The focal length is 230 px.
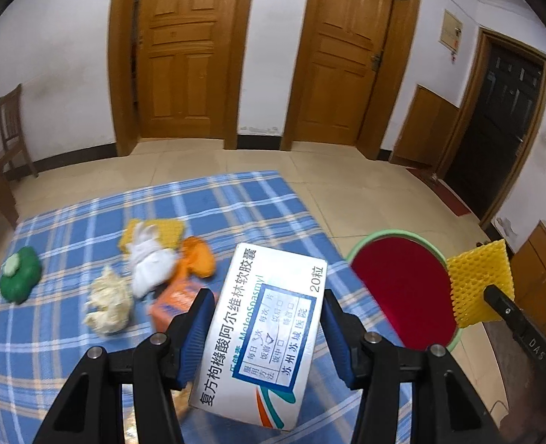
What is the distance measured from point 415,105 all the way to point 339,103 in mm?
746

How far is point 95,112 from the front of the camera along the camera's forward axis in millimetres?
1207

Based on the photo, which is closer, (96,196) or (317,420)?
(317,420)

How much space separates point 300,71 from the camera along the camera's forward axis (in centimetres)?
140.4

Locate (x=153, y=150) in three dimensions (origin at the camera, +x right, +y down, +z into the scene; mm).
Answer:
(-960, -591, 1622)

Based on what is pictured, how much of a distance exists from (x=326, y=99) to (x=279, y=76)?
23.31 inches

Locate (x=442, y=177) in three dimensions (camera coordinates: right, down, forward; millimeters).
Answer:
(2016, -561, 2174)

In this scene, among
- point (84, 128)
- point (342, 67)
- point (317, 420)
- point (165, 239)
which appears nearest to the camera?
point (317, 420)

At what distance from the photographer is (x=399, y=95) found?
5.251 feet

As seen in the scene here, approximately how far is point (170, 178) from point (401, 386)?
1.494 metres

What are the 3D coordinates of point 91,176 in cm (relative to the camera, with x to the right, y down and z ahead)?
(-133.2, -35.8, 129.3)

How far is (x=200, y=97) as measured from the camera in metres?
1.600

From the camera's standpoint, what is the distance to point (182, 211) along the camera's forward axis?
0.327m

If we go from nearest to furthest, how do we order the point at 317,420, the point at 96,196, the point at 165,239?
the point at 317,420
the point at 165,239
the point at 96,196

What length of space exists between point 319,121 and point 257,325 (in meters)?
2.139

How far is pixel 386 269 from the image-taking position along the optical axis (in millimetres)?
433

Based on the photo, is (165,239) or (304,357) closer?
(304,357)

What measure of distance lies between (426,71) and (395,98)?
493mm

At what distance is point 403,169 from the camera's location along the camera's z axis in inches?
81.20

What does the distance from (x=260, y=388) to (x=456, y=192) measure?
9.494 ft

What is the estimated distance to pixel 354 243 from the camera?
115.3 cm

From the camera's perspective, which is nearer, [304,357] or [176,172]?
[304,357]

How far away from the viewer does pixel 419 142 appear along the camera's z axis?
195.8 cm
